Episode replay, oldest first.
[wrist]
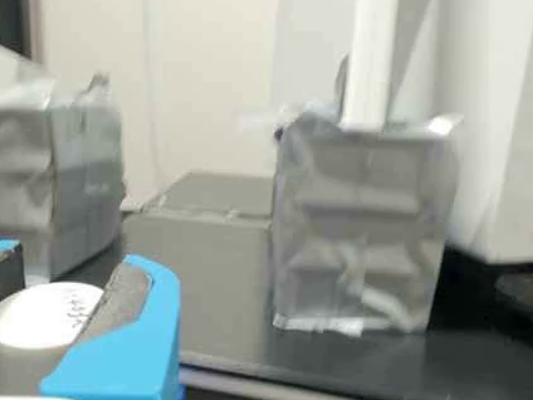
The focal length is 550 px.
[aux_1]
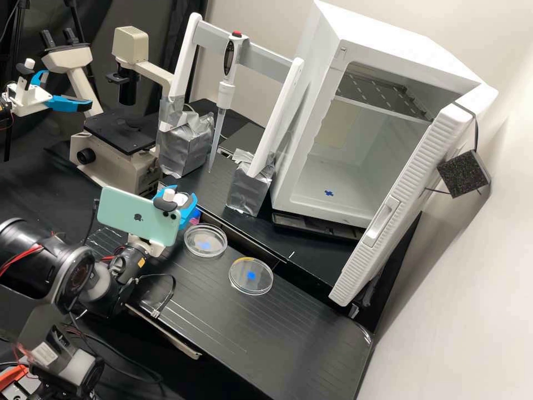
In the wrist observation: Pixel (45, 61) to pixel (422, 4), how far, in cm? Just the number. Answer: 102.6
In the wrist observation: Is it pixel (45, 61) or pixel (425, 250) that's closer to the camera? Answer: pixel (425, 250)
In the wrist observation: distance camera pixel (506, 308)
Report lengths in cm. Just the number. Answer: 35.5
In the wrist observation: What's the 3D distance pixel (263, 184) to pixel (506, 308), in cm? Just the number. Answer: 44.1
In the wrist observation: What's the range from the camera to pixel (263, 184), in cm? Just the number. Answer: 75.9
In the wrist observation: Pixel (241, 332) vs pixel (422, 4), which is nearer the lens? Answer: pixel (241, 332)
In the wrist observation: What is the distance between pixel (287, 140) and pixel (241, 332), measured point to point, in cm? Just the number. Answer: 10.7
